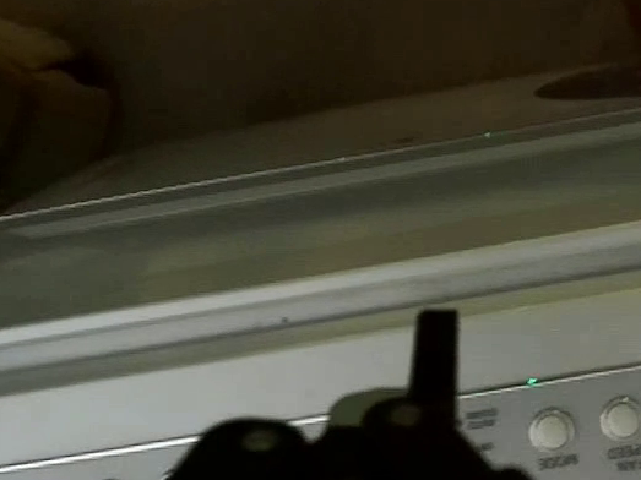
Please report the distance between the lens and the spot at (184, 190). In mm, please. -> 499 mm.
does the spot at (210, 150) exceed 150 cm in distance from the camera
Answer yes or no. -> No.
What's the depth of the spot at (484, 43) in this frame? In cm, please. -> 108.6 cm.
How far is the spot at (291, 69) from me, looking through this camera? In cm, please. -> I'd say 112.6 cm.
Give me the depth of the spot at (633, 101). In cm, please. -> I'd estimate 48.8 cm.
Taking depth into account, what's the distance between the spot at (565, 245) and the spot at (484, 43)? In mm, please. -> I'd say 812 mm.
